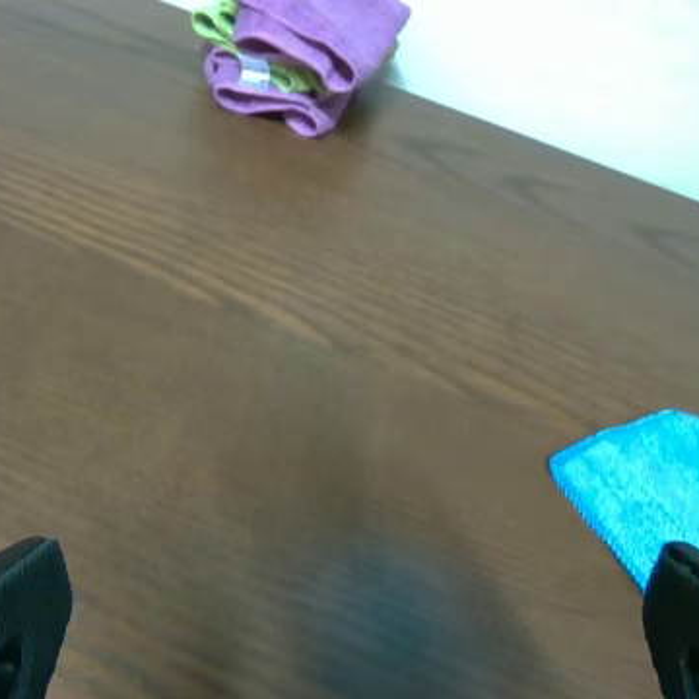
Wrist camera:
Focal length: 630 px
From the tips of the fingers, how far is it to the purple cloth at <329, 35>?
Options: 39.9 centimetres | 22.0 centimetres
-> 39.9 centimetres
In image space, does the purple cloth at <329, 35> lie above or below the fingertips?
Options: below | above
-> above
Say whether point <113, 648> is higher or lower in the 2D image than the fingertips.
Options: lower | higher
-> lower
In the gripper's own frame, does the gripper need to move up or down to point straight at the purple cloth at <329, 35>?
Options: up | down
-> up
